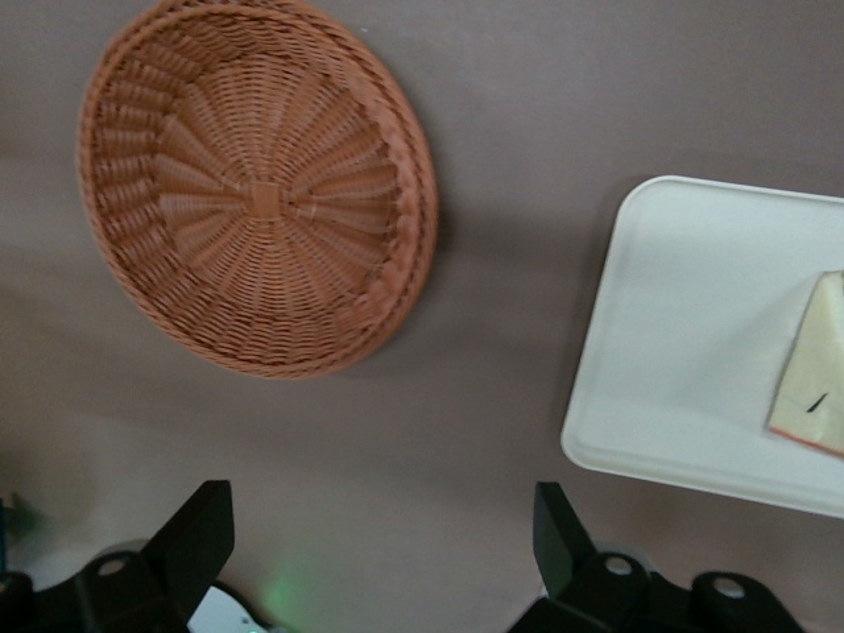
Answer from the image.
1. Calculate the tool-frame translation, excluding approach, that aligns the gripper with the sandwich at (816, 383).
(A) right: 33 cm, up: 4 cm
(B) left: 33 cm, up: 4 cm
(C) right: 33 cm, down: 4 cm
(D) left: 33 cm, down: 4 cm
(C) right: 33 cm, down: 4 cm
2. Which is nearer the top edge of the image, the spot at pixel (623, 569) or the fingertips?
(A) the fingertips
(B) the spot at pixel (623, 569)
(A) the fingertips
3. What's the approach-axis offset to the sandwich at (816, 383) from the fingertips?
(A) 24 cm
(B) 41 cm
(A) 24 cm
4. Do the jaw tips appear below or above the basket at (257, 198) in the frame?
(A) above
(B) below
(B) below
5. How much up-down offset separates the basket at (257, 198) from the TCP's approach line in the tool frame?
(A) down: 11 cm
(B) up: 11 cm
(B) up: 11 cm
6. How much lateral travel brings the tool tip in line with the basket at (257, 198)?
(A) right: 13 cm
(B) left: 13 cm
(B) left: 13 cm
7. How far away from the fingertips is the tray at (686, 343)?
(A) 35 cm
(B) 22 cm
(A) 35 cm
